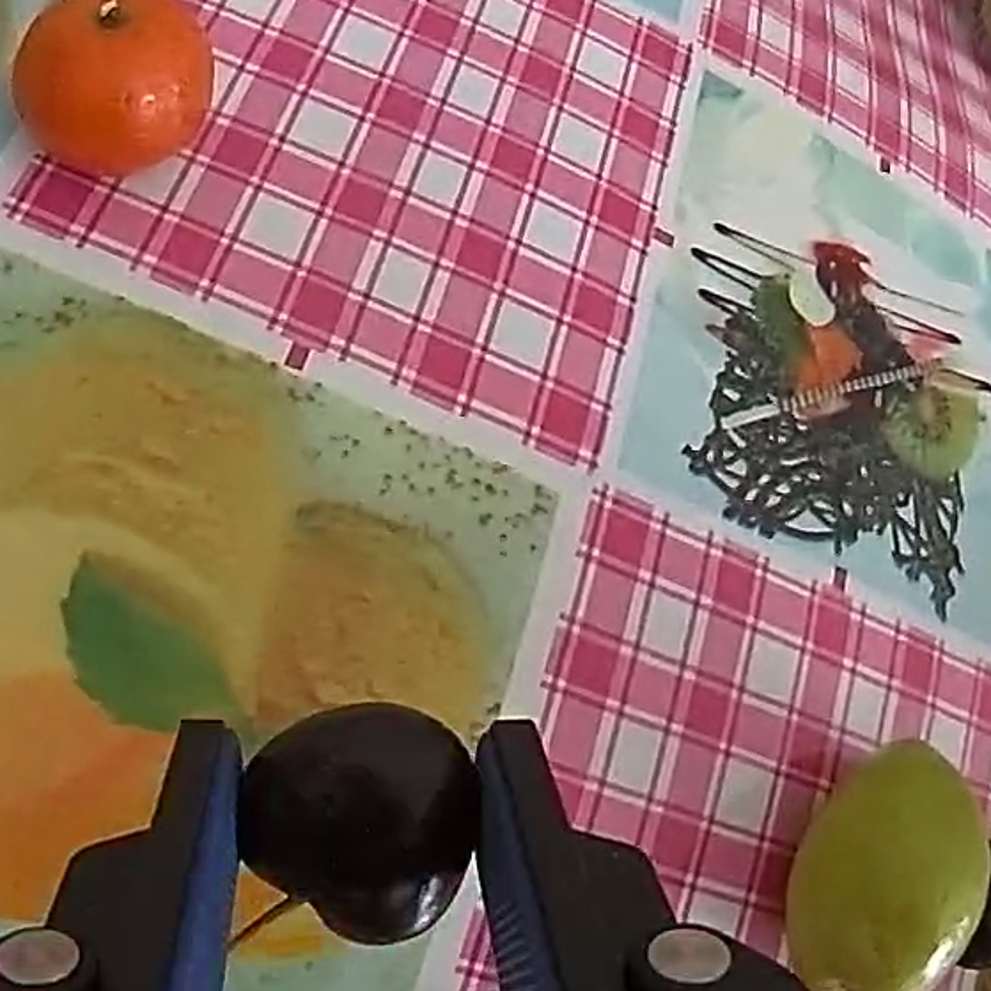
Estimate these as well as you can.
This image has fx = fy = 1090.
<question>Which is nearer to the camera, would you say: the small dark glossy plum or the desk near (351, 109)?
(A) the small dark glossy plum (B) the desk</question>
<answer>A</answer>
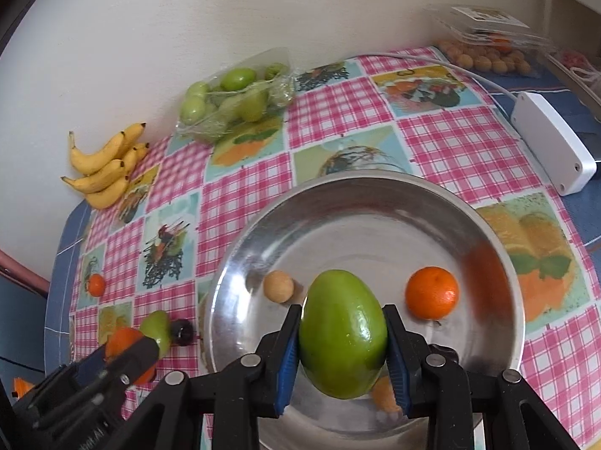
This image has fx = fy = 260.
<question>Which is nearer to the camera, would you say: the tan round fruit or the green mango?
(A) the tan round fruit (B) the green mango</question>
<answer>B</answer>
